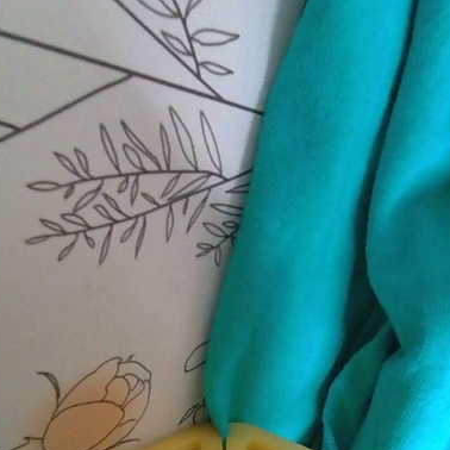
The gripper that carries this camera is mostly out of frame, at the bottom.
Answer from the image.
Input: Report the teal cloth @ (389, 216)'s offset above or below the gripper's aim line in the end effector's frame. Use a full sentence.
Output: In the wrist view, the vertical jog that puts the tool tip in line with the teal cloth @ (389, 216) is 4.2 cm up.
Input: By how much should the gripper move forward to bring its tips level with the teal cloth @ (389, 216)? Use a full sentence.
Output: Measured along the approach axis, the fingertips are short of the teal cloth @ (389, 216) by 1.8 cm.
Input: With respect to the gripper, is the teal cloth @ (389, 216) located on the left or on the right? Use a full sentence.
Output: Compared with the jaws, the teal cloth @ (389, 216) is off to the right.
